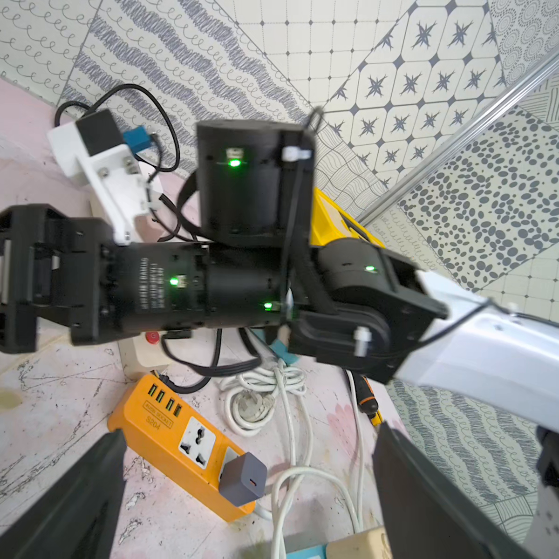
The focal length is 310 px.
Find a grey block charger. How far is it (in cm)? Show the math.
Location: (243, 479)
Edge pixels: (219, 492), (267, 468)
Size in pixels = sqrt((267 - 219)^2 + (492 - 468)^2) = 54 px
Actual size: about 4.8 cm
Distance from the camera = focal length * actual size / size in pixels = 310 * 4.8 / 54 = 27.6 cm
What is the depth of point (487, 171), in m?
0.779
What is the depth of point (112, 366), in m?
0.320
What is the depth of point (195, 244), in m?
0.205
